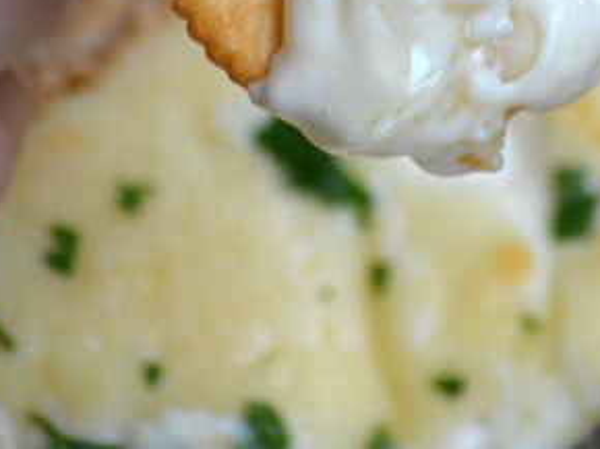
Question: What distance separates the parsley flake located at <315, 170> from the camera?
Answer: 20 cm

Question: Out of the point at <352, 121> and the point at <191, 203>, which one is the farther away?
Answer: the point at <191, 203>

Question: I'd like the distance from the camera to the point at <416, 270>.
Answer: 20 cm

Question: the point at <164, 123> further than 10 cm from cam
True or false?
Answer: true

